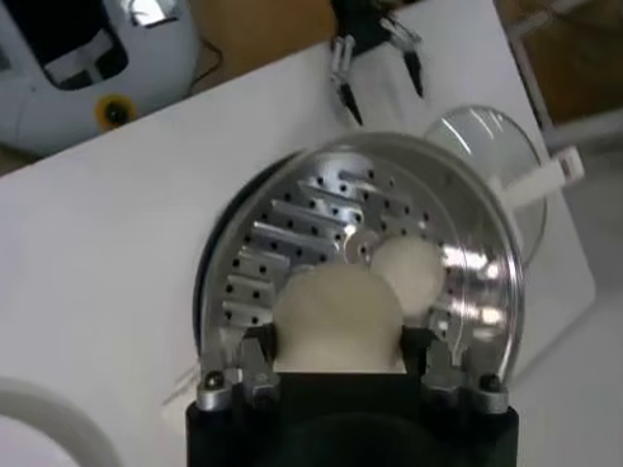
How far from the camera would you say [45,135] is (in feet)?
2.834

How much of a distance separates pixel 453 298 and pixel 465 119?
33.2cm

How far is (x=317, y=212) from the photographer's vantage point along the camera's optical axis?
1.289 ft

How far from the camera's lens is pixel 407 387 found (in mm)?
155

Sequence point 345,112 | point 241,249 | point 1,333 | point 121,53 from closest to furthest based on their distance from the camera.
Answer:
point 241,249, point 1,333, point 345,112, point 121,53

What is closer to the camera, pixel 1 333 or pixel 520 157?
pixel 1 333

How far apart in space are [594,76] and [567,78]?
0.352 feet

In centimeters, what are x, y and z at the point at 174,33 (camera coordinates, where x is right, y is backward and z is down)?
(-32.0, -97.3, -46.7)

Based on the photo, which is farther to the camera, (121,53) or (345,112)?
(121,53)

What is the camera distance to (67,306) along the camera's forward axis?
450 millimetres

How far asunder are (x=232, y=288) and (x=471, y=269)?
25.4 cm

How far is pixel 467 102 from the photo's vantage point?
2.150 ft

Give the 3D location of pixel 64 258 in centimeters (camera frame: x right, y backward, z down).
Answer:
(-26.7, -45.0, 2.7)

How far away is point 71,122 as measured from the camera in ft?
2.881

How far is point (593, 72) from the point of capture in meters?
1.618

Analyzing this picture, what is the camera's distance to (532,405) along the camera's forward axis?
25.05 inches

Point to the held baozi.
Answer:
(338, 317)

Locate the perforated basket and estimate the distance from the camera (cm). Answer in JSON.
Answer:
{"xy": [277, 243], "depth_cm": 37.9}

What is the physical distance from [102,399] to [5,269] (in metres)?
0.171
